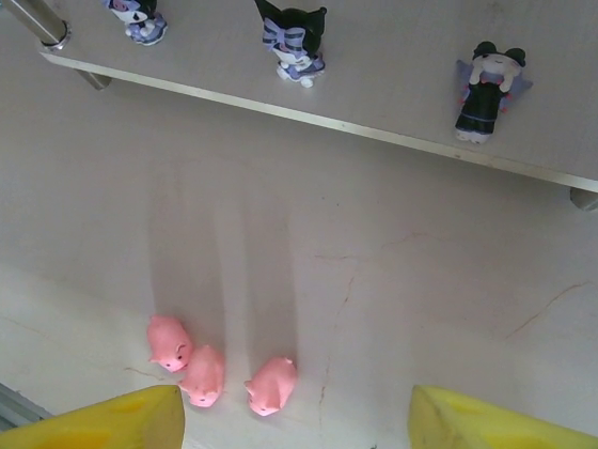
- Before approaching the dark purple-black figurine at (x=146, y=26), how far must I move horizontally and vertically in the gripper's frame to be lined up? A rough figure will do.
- Left by 12 cm, then up by 9 cm.
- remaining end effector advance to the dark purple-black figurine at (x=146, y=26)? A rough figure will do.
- About 30 cm.
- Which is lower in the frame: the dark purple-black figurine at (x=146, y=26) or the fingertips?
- The fingertips.
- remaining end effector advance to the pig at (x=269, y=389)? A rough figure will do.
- About 16 cm.
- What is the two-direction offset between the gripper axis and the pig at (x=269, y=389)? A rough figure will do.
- Left by 2 cm, then down by 15 cm.
